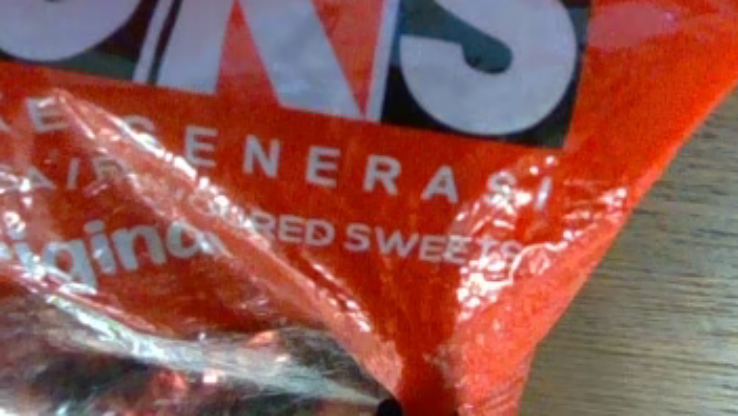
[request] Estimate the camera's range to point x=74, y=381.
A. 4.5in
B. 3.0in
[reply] A
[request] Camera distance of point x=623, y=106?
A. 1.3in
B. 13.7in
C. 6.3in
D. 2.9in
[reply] D
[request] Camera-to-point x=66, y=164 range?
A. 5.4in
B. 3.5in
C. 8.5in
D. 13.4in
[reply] B
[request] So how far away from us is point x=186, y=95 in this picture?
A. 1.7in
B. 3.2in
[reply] B
